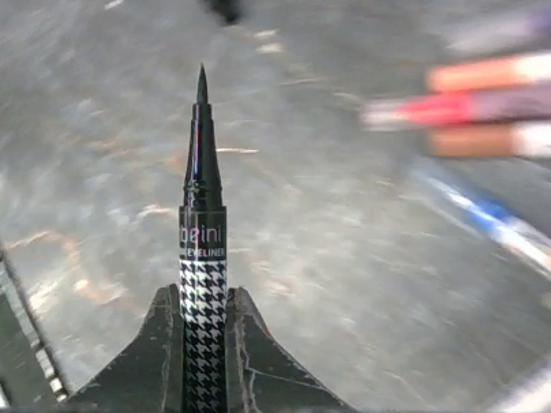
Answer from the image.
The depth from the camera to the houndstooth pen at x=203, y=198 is 117 millimetres.
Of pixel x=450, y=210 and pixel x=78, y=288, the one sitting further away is pixel x=78, y=288.
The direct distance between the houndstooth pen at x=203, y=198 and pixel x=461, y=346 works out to 152 millimetres.
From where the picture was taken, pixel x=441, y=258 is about 238 millimetres away.
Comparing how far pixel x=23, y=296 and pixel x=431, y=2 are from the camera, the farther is pixel x=23, y=296.
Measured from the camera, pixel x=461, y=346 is 231 millimetres away.
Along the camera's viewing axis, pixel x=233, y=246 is 281 millimetres out.
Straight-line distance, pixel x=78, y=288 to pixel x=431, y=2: 230 millimetres.
